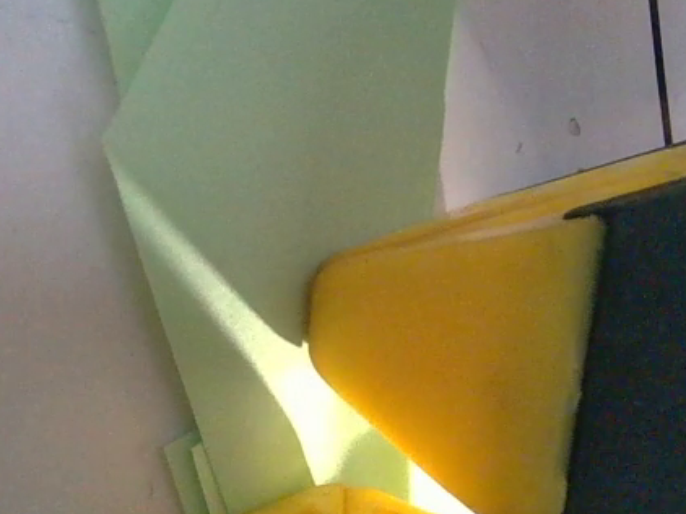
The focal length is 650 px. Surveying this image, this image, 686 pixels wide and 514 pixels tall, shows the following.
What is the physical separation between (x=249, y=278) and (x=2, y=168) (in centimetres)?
3.2

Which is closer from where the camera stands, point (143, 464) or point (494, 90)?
point (143, 464)

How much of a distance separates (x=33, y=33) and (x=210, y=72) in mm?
21

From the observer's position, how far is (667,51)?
15.3 centimetres

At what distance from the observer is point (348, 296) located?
81 millimetres

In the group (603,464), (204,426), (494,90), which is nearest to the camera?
(603,464)

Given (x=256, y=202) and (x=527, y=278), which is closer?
(x=527, y=278)

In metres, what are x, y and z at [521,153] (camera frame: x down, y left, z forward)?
(-0.019, -0.033, 0.120)

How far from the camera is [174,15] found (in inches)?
3.08

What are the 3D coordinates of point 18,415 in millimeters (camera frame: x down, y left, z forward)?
(17, 35, 68)

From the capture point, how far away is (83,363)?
7.2 cm

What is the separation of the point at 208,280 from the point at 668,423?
0.175 feet

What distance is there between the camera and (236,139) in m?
0.08

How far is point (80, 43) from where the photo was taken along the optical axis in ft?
0.24

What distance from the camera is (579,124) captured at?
0.13m

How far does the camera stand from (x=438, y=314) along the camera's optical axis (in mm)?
70

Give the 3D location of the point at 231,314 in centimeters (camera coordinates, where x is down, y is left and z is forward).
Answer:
(0.8, 1.4, 8.3)

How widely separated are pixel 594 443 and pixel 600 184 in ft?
0.11

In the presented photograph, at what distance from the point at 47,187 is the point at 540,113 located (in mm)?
90

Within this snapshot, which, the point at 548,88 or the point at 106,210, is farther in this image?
the point at 548,88

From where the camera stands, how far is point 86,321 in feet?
0.24

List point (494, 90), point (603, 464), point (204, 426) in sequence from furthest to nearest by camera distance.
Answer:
point (494, 90)
point (204, 426)
point (603, 464)
